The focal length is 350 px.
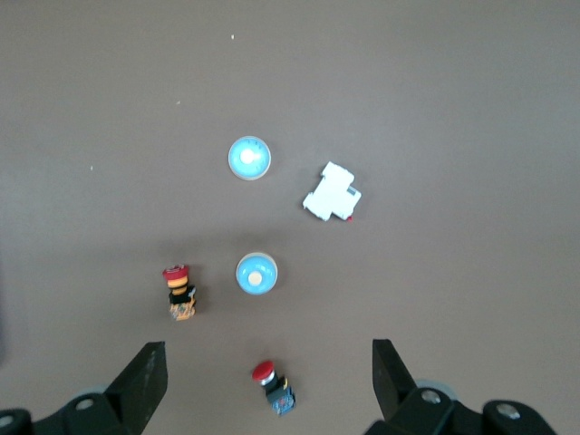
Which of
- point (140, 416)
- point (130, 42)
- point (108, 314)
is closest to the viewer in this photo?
point (140, 416)

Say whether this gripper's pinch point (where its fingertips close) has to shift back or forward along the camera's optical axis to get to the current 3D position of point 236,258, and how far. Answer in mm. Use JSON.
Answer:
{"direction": "forward", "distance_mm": 388}

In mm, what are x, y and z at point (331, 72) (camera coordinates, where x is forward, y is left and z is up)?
(529, -59, 221)

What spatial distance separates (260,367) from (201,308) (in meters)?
0.132

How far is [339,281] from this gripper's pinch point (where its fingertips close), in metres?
0.404

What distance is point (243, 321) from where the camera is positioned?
56.1 centimetres

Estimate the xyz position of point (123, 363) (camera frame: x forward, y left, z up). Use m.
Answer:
(0.564, 0.273, -0.235)

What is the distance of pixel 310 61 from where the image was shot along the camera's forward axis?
52.7 cm

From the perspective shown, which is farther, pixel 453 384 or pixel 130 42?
pixel 453 384

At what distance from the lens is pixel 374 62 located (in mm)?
528

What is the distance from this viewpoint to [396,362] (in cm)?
12.6

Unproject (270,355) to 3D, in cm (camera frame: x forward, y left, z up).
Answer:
(56.6, 3.5, -22.1)

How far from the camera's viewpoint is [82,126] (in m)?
0.530

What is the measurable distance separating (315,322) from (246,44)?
44.2 cm

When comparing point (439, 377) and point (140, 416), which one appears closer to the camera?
point (140, 416)

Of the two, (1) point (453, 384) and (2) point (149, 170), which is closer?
(2) point (149, 170)

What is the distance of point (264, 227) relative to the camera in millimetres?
549

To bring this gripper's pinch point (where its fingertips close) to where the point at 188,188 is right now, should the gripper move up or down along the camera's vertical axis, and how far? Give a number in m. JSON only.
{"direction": "up", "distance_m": 0.106}

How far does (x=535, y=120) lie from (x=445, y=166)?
6.14 inches

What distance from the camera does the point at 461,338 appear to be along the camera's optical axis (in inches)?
22.33

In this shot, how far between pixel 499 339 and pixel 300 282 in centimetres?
34.1

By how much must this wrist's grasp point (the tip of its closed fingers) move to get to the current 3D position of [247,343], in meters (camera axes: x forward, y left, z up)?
(0.400, 0.060, -0.142)

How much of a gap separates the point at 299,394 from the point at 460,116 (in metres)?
0.512

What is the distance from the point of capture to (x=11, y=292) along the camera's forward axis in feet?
1.805

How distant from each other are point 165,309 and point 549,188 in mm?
638

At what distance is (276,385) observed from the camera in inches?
21.64

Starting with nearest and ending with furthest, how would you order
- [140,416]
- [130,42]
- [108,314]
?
[140,416] < [130,42] < [108,314]
